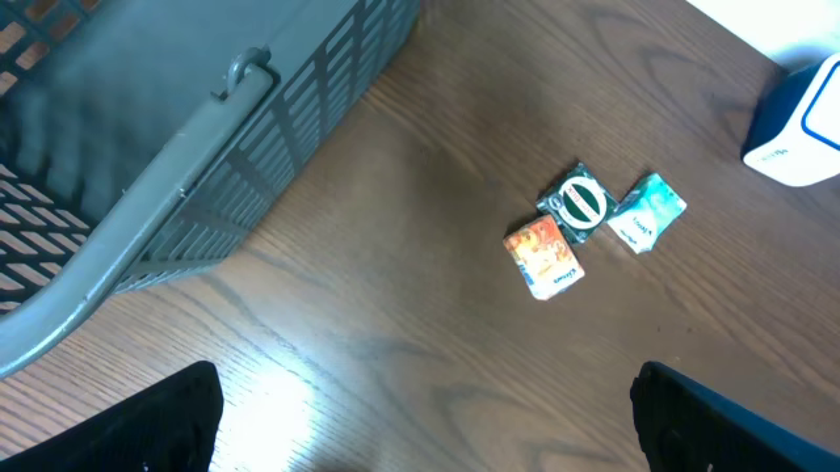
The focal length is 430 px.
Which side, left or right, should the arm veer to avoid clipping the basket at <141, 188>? Right
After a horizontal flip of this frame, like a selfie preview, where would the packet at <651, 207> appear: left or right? Left
